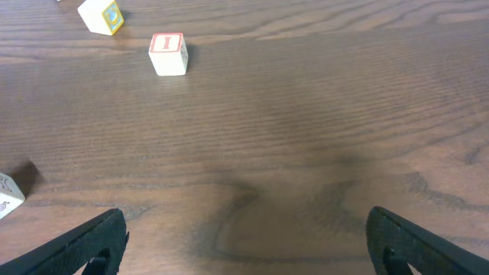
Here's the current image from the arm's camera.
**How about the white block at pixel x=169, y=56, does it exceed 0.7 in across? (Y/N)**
Y

